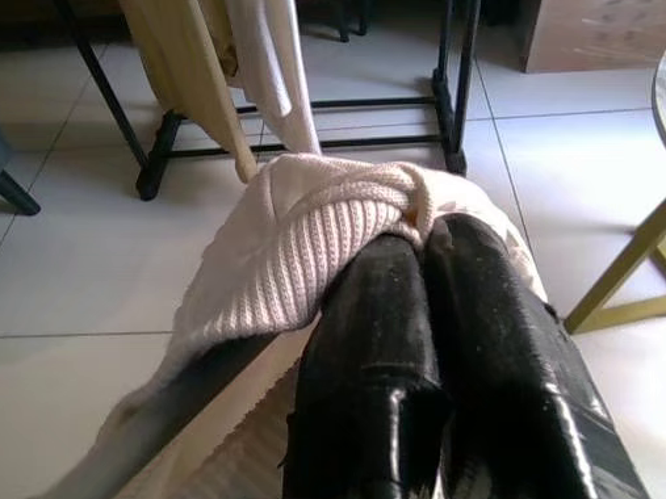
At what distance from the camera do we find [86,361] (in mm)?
902

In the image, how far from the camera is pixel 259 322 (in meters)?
0.072

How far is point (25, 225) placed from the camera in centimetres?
113.1

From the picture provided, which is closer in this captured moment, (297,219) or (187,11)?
(297,219)

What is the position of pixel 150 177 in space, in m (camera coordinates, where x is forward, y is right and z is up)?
(1.126, -0.388, 0.152)

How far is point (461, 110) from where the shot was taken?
1.006 metres

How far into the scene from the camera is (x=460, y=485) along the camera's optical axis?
0.073 meters

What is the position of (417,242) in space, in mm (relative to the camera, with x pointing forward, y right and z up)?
(79, 12, 1)

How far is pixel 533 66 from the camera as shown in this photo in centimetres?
129.2

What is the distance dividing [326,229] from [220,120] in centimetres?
87.1

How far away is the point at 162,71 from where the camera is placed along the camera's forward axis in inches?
39.92

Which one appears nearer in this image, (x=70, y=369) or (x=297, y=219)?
(x=297, y=219)

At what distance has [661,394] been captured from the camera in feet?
2.602

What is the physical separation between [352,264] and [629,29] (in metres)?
1.410

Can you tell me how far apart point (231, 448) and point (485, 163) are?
1.114 metres

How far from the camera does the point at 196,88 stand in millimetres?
894

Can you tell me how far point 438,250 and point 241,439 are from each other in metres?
0.038

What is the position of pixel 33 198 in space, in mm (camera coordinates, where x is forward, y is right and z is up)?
(1183, -672, 114)

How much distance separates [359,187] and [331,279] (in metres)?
0.016

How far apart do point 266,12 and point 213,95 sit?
183mm
